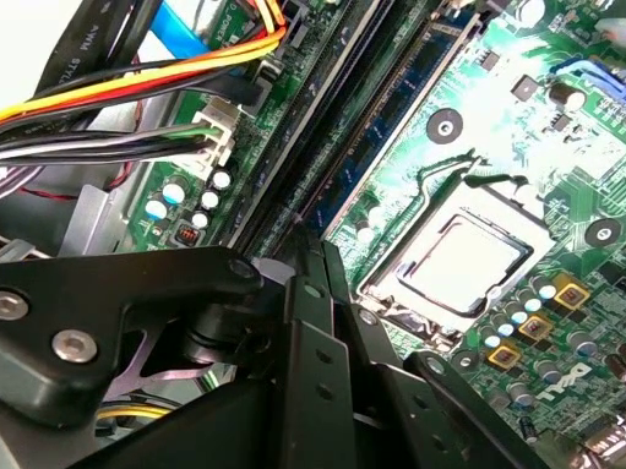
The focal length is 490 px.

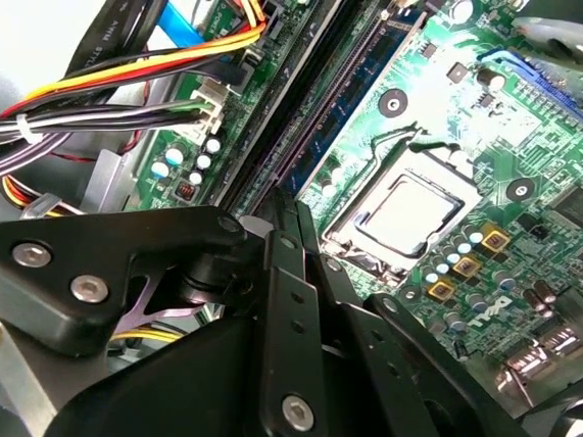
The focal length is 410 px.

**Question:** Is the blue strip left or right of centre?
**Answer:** Left

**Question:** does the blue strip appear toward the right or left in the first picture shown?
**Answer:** Left

